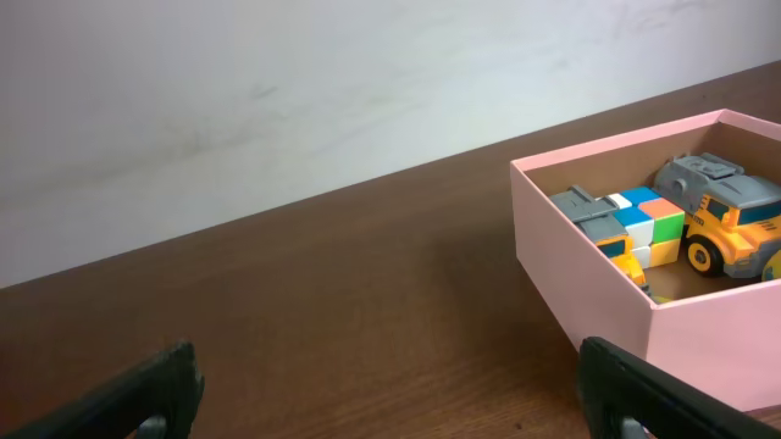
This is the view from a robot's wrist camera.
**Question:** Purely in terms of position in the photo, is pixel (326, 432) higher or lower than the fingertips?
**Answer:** Lower.

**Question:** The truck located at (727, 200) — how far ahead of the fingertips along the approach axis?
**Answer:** 0.192 metres.

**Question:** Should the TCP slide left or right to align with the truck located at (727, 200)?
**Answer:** Right.

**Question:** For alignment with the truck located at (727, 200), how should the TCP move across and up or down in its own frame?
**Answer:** 0.245 metres right and 0.040 metres down.

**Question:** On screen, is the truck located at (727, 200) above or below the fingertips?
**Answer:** Above.

